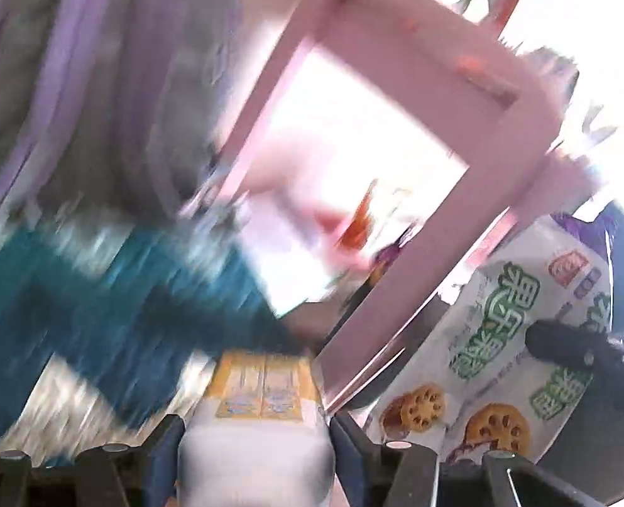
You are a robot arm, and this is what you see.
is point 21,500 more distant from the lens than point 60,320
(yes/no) No
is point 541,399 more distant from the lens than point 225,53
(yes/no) No
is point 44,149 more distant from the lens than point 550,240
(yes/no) Yes
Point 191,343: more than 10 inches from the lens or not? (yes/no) Yes
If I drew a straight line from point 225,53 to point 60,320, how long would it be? About 15.9 inches
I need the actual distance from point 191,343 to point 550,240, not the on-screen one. About 14.9 inches
